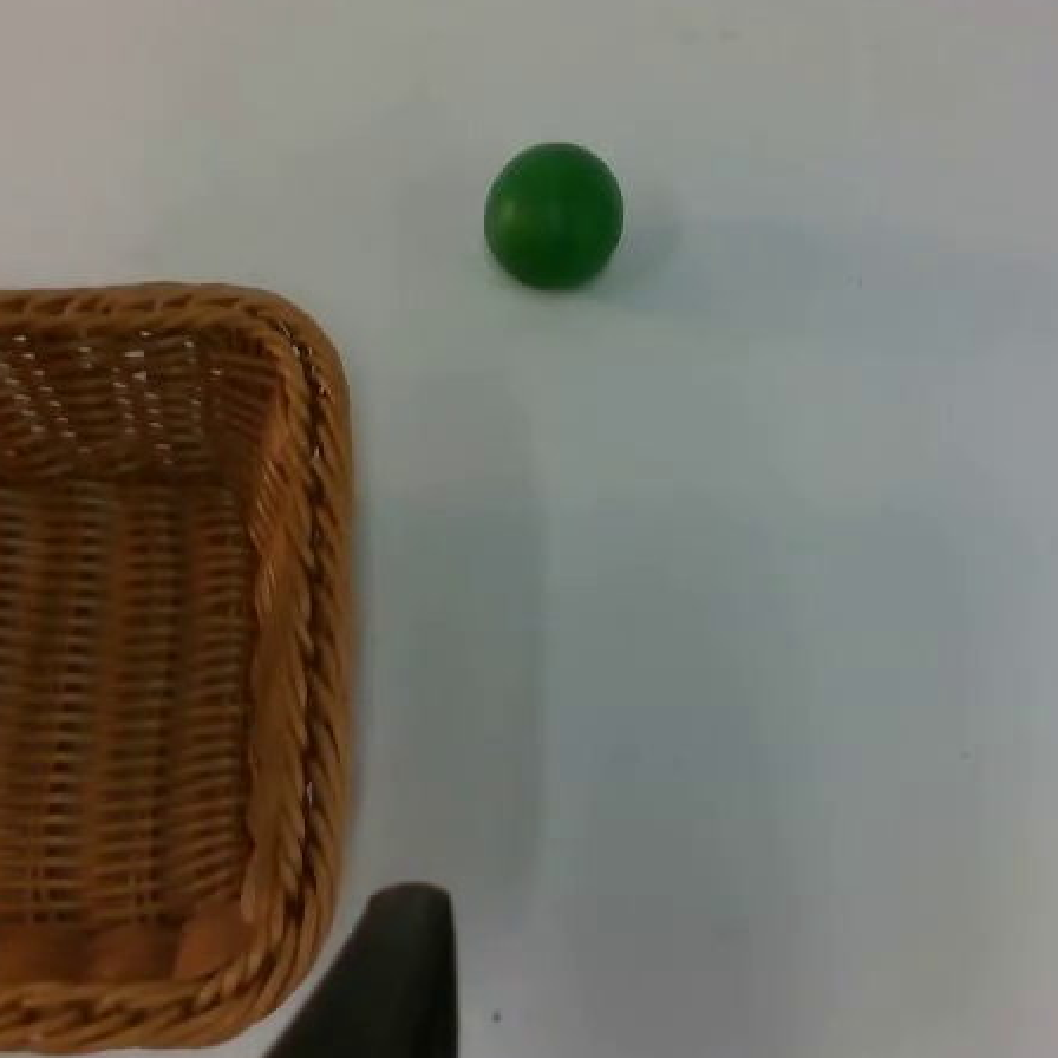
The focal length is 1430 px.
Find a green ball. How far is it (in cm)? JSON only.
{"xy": [556, 216], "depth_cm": 43.1}
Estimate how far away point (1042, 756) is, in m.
0.402
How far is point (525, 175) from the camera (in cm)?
43.3
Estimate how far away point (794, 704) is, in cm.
40.8
